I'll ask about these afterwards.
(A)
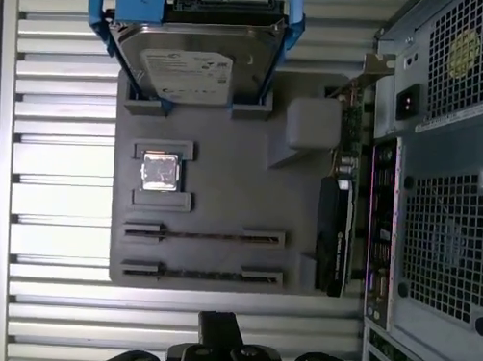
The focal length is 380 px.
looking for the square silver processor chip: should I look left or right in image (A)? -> left
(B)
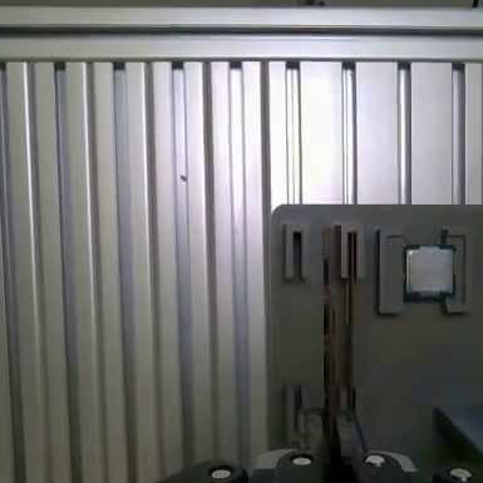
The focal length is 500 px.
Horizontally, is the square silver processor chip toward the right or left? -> right
